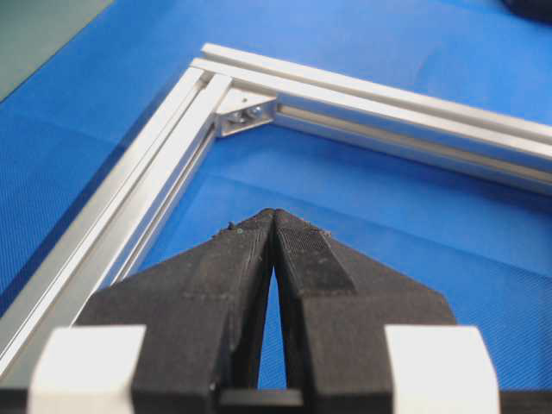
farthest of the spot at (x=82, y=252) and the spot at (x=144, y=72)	the spot at (x=144, y=72)
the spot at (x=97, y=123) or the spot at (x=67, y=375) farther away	the spot at (x=97, y=123)
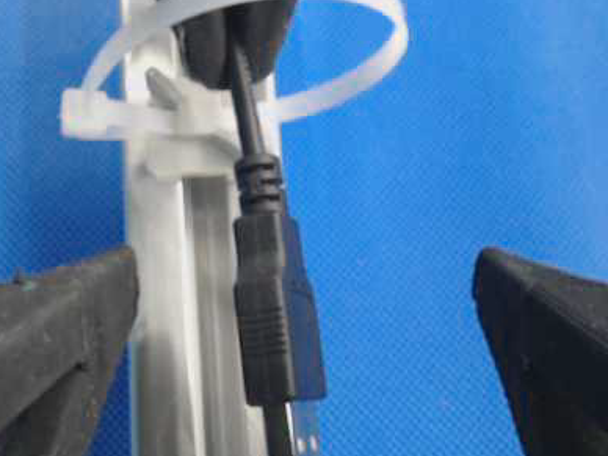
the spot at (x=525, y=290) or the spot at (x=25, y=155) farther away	the spot at (x=25, y=155)
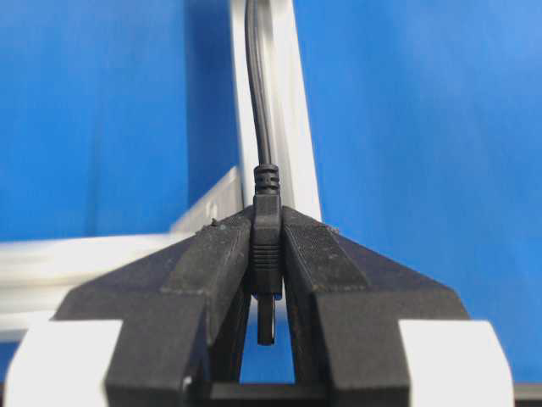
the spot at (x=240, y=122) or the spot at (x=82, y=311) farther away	the spot at (x=240, y=122)
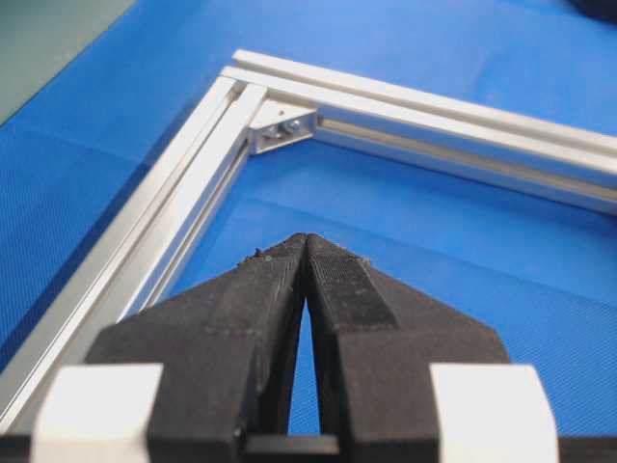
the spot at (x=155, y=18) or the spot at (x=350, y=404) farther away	the spot at (x=155, y=18)
